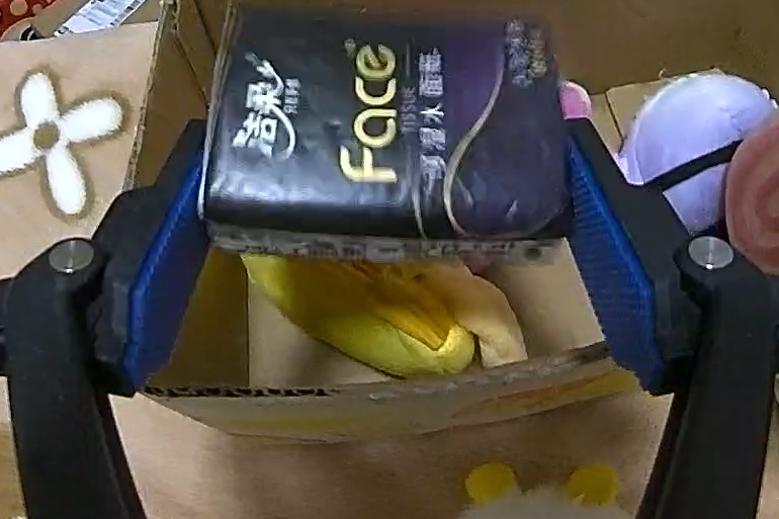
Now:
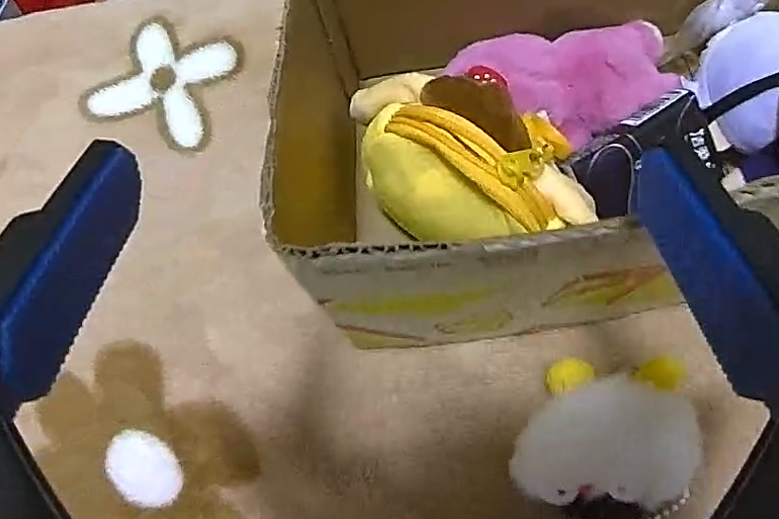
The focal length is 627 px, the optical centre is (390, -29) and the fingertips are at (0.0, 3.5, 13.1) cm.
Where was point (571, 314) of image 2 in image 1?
[488, 416]
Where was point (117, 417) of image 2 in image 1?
[10, 504]
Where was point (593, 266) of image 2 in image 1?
[510, 390]
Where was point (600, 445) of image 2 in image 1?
out of view
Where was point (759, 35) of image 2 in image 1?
[695, 102]
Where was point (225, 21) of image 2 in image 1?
[111, 74]
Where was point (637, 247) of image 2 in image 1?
[561, 375]
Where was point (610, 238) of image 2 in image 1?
[520, 371]
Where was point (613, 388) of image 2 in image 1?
[540, 503]
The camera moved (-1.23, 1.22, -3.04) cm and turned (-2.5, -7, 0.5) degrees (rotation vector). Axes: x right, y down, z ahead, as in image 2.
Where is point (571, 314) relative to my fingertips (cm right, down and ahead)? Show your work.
Same point in image 1: (488, 416)
Lens distortion: too large to triangulate
Depth by eye ≈ 19.1 cm
Right of the camera ≈ 6.4 cm
Down from the camera ≈ 12.2 cm
Offset = (right, down, depth) − fingertips = (6.4, 12.2, 19.1) − (0.0, 3.5, 13.1) = (6.4, 8.7, 6.0) cm
Would the fingertips close on that exact spot? no
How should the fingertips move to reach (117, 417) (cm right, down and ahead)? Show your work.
Same point in image 1: (10, 504)
Lens distortion: too large to triangulate
Depth by eye ≈ 19.4 cm
Right of the camera ≈ -11.4 cm
Down from the camera ≈ 18.7 cm
Offset = (right, down, depth) − fingertips = (-11.4, 18.7, 19.4) − (0.0, 3.5, 13.1) = (-11.4, 15.2, 6.3) cm
Would the fingertips close on that exact spot? no
